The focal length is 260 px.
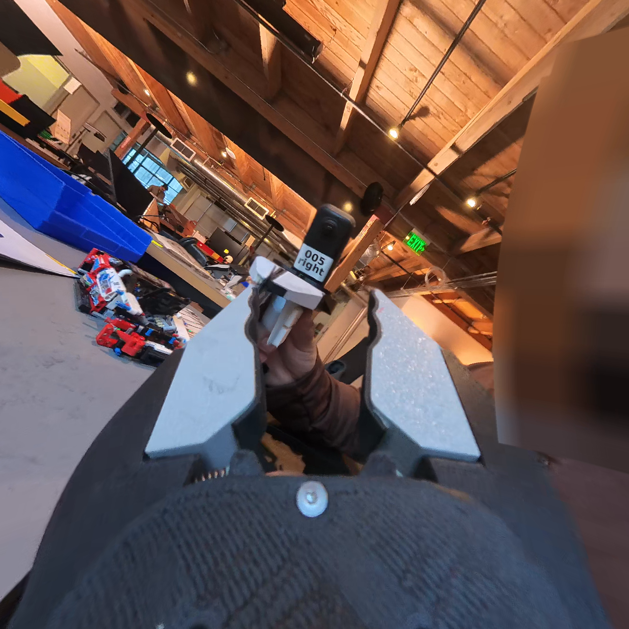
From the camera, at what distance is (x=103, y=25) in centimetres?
383.2

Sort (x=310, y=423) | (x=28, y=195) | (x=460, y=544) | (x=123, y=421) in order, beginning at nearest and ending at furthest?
1. (x=460, y=544)
2. (x=123, y=421)
3. (x=310, y=423)
4. (x=28, y=195)

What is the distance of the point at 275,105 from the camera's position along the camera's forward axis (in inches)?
156.64

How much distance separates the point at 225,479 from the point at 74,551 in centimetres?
2.7

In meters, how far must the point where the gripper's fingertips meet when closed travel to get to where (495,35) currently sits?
3.151

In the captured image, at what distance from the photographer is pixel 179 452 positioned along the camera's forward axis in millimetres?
62

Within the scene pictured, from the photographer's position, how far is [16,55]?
1.379 meters

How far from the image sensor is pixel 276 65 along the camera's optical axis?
346.3 cm

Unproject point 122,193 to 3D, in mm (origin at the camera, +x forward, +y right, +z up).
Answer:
(966, -702, 444)

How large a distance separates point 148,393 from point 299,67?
4.596 metres

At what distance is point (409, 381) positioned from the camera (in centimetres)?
7.9

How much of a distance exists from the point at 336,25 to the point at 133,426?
396.7cm

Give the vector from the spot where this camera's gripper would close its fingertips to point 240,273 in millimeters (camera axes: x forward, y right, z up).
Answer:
(847, -281, 140)

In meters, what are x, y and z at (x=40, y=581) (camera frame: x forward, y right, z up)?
(0.043, -0.045, -0.044)

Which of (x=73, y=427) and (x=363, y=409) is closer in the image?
(x=363, y=409)

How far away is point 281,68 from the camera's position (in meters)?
3.621

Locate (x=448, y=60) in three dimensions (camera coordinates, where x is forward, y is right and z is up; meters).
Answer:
(2.346, 1.192, 2.258)

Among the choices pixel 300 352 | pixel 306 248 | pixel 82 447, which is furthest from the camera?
pixel 300 352

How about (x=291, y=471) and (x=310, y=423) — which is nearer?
(x=291, y=471)

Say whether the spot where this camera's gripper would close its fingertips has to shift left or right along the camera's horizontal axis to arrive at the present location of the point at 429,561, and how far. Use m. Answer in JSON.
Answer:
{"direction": "right", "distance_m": 0.019}

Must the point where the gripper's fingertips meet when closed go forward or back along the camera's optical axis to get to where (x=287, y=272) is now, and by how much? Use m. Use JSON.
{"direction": "forward", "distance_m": 0.032}

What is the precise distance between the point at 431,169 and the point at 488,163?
1.888 ft

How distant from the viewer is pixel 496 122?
2.257m

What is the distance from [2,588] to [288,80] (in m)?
4.932

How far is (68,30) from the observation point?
494.6 centimetres

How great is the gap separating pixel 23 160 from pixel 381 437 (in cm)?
80.7

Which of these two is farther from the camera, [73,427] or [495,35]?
[495,35]
